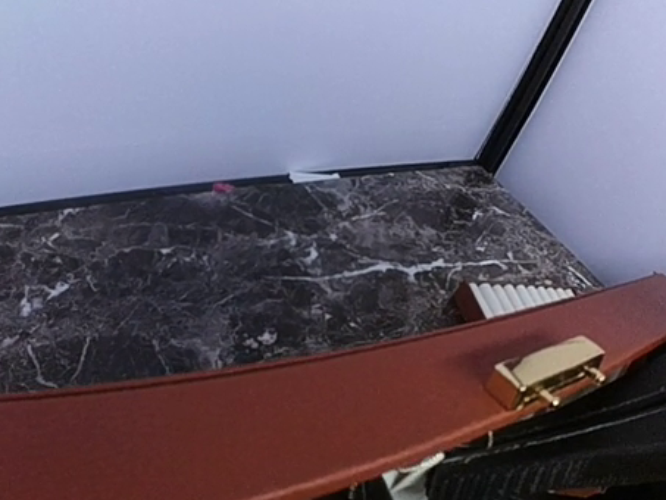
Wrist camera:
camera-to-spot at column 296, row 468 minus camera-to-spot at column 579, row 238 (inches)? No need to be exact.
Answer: approx. -24in
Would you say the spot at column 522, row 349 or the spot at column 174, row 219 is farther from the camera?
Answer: the spot at column 174, row 219
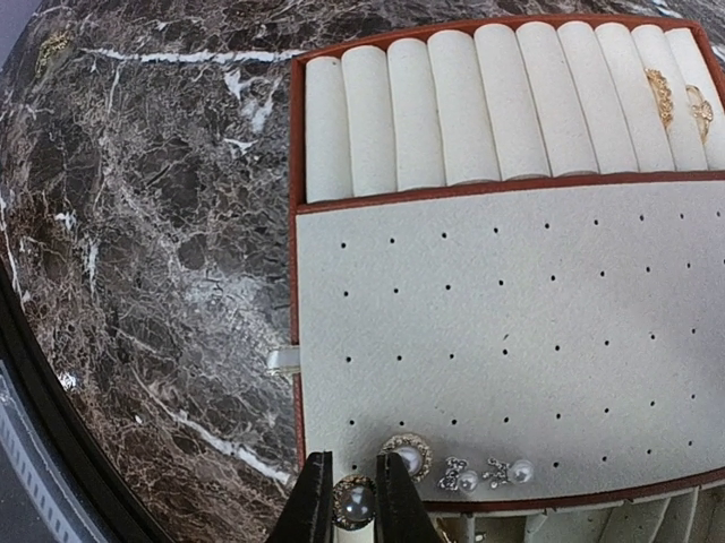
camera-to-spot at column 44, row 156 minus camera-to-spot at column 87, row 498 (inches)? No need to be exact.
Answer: approx. 2in
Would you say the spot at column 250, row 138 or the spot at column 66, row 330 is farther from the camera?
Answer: the spot at column 66, row 330
